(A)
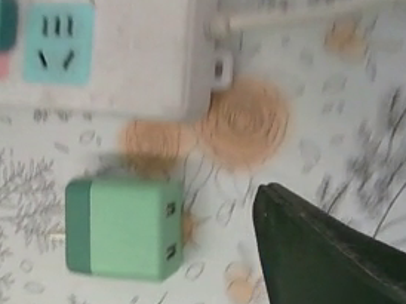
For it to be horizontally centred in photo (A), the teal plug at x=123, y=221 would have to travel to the right.
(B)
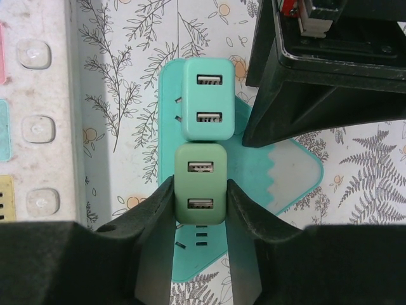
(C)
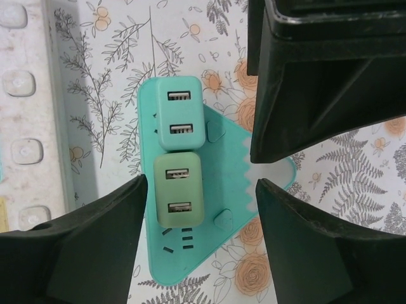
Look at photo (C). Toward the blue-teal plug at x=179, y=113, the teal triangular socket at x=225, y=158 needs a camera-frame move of 29 mm to the left, 26 mm up and 49 mm back.
